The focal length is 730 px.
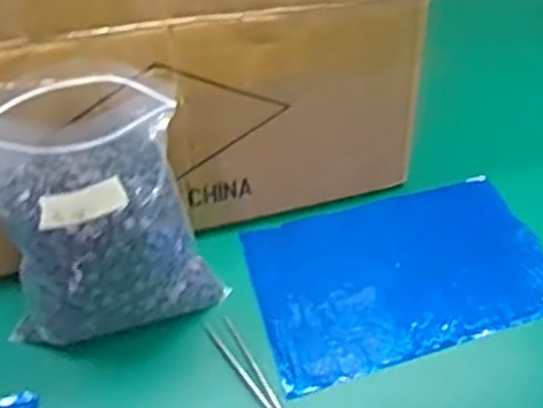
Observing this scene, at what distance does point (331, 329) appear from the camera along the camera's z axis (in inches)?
21.30

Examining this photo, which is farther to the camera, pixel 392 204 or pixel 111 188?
pixel 392 204

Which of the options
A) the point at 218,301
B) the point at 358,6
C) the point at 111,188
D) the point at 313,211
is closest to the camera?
the point at 111,188

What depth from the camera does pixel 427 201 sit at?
0.621m

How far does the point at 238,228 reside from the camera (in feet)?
1.987

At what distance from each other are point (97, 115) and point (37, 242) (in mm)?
90

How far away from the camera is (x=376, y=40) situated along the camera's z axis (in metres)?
0.520

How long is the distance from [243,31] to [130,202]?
13.6 cm

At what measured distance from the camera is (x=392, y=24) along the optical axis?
1.677 feet

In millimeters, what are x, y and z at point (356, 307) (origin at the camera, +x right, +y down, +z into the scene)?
(65, 77, 553)

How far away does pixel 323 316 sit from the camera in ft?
1.803

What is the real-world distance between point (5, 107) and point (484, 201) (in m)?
0.377

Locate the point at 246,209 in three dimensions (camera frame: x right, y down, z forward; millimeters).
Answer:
(-17, 4, 601)

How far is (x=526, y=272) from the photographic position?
1.849ft

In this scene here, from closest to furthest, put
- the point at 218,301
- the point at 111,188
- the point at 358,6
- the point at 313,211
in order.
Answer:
1. the point at 111,188
2. the point at 358,6
3. the point at 218,301
4. the point at 313,211

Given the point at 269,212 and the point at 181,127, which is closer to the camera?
the point at 181,127

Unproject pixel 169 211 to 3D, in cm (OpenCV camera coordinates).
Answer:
(-6.3, 0.4, 49.9)

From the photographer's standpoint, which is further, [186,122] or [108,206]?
[186,122]

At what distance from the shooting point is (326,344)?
532 millimetres

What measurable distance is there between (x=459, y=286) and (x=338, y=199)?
126 millimetres

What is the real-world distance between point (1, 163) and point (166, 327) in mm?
158

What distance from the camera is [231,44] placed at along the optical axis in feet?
1.646

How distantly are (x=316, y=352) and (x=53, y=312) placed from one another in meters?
0.175
